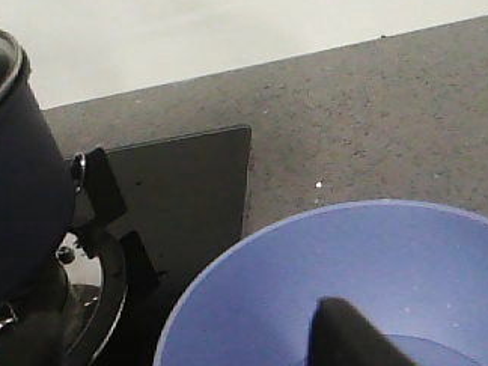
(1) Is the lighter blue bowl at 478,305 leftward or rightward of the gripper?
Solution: Right
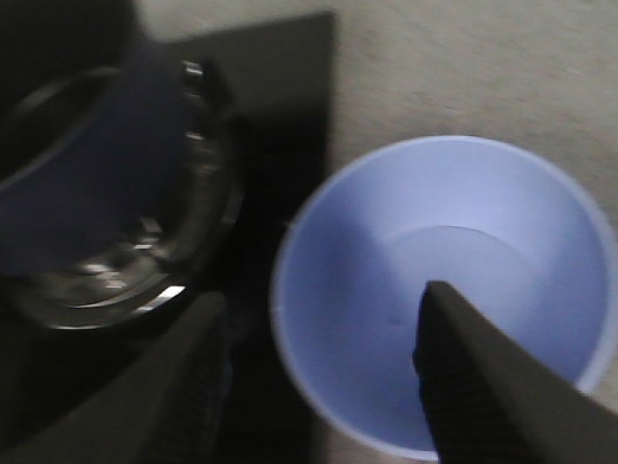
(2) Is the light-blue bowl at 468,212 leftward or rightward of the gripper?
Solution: Right
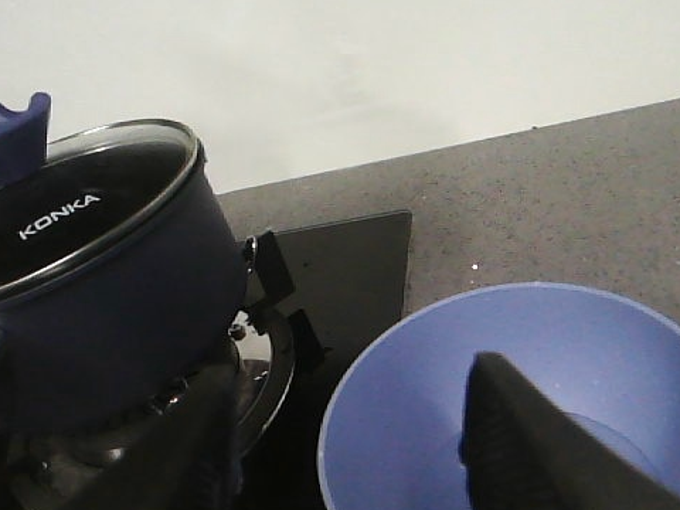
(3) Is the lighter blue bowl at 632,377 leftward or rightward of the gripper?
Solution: Right
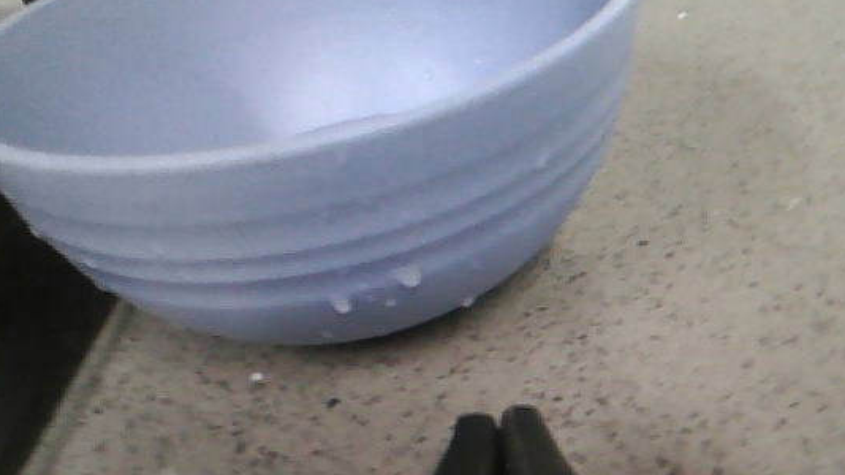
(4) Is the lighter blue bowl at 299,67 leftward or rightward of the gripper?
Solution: Left
